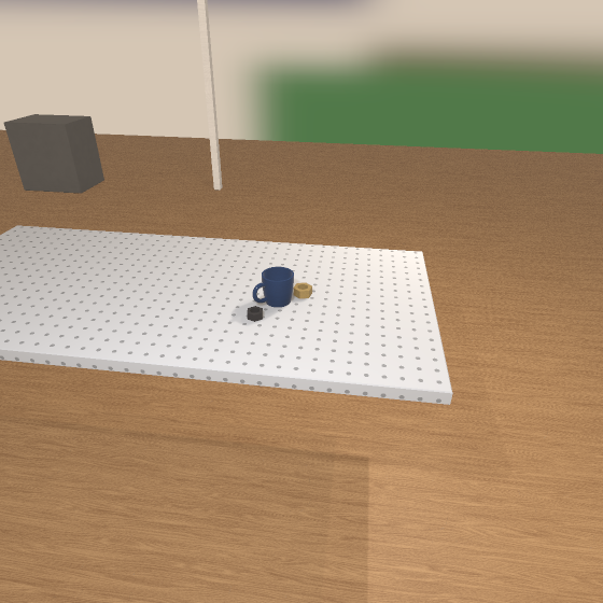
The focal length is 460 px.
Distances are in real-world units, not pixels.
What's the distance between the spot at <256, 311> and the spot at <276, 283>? ~2.9 inches.
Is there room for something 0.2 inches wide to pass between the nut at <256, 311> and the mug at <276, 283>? Yep.
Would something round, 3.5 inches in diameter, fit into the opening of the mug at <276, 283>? Nope.
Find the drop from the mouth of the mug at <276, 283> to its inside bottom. ~2.6 inches.
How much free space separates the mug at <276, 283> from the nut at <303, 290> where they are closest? ~0.4 inches.
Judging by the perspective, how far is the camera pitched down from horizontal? ~31°.
